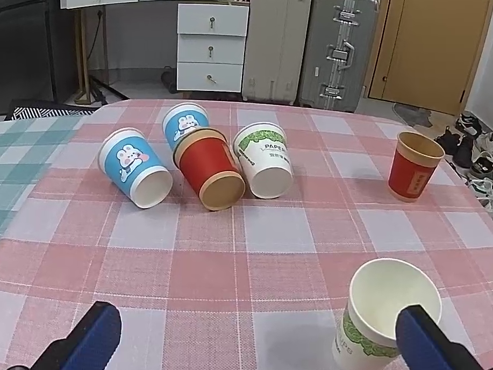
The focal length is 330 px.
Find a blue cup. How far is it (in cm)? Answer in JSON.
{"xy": [127, 158], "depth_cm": 35.9}
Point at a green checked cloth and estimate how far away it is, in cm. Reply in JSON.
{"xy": [4, 156], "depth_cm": 59.0}
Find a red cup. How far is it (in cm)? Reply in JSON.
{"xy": [411, 163], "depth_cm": 41.5}
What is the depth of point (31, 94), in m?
1.532
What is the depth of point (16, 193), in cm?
49.9
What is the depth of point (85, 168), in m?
0.434
